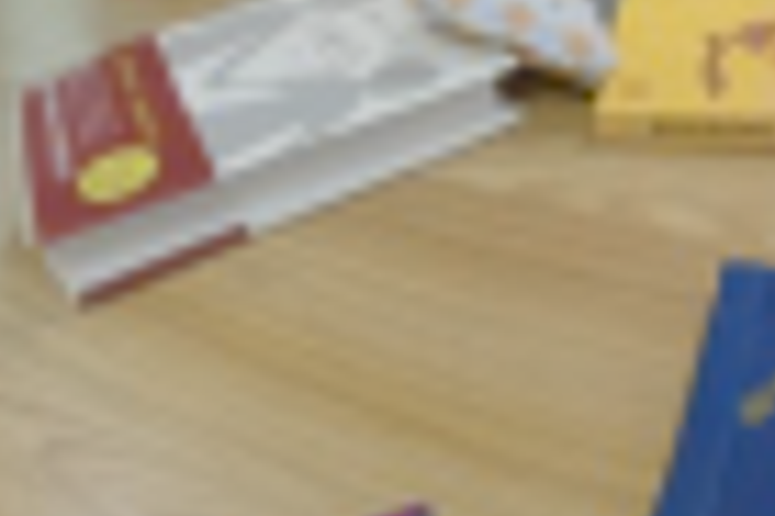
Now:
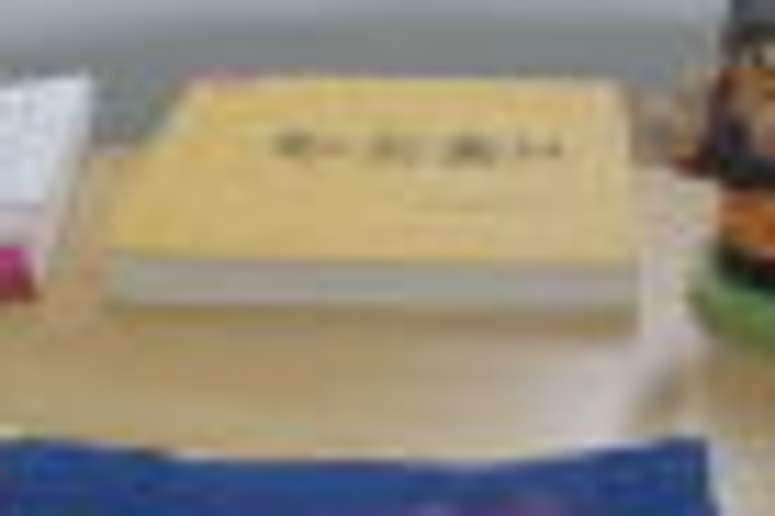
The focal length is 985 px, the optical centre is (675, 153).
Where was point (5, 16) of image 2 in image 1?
out of view
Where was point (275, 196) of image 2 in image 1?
out of view
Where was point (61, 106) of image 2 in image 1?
out of view
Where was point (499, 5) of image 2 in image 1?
out of view
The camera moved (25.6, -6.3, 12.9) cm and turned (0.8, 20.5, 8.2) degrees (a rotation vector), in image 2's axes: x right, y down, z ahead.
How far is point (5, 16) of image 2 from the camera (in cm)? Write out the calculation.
In image 1: out of view, so can't triangulate
Depth: about 66.1 cm
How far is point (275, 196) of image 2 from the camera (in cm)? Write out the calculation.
In image 1: out of view, so can't triangulate
Depth: about 35.6 cm
